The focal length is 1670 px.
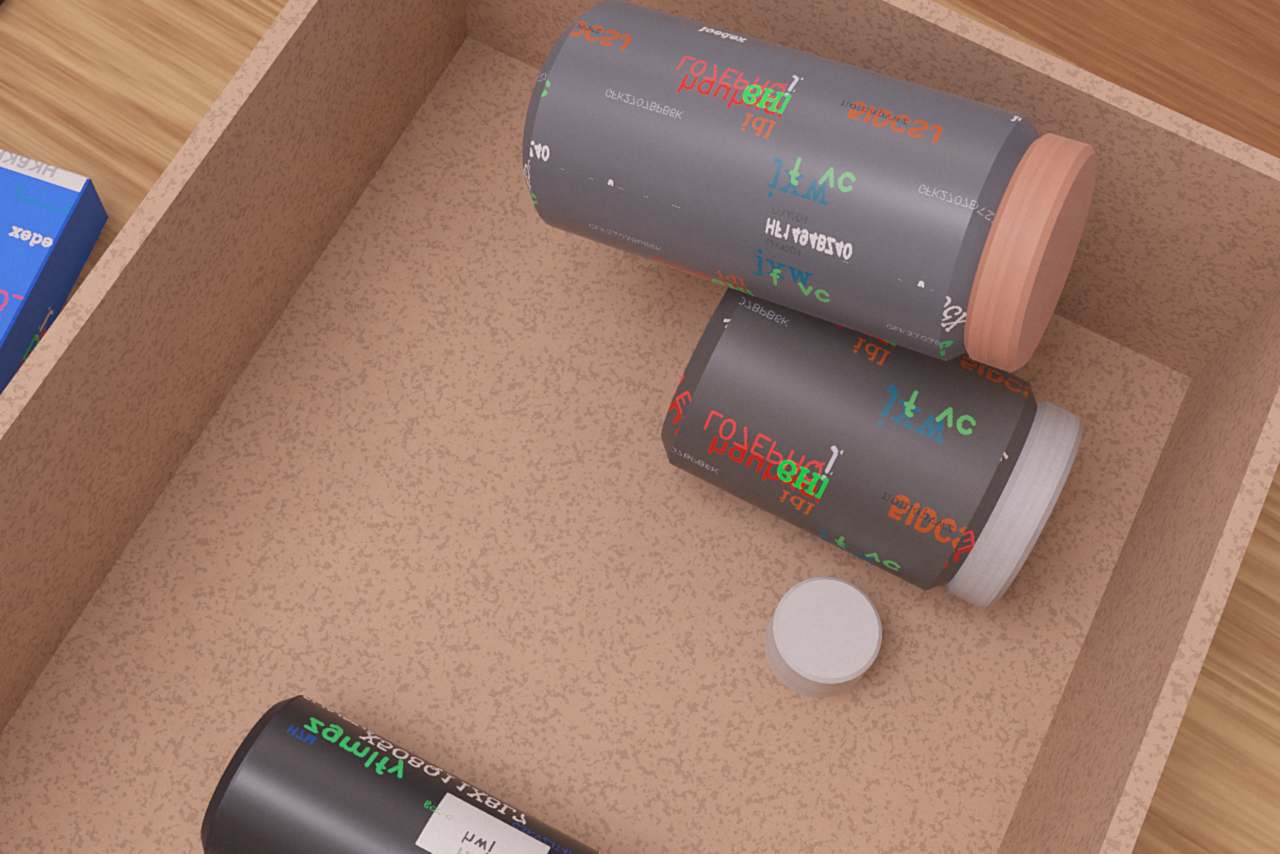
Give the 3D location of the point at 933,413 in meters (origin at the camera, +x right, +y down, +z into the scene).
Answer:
(0.086, -0.004, 0.488)

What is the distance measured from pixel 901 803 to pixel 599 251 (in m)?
0.212

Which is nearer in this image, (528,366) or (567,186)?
(567,186)

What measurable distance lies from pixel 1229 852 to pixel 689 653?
17.9 centimetres

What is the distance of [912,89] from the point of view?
455 millimetres

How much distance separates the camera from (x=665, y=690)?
52.5 centimetres

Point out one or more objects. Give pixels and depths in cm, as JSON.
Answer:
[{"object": "jar", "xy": [808, 182], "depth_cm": 44.4}]

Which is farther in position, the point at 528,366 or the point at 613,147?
the point at 528,366

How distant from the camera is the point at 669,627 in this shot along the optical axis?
53.3 centimetres

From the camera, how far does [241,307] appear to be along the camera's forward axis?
1.732 ft

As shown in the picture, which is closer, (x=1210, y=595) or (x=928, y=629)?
(x=1210, y=595)

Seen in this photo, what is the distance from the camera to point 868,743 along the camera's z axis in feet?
1.717

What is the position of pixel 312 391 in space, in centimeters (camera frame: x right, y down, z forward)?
(-10.9, -1.2, 55.5)

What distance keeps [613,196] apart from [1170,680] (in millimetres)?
197

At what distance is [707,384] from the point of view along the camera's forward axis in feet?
1.623

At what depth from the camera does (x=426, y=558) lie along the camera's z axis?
0.536 meters

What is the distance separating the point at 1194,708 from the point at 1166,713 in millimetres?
136

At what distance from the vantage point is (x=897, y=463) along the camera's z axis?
487mm
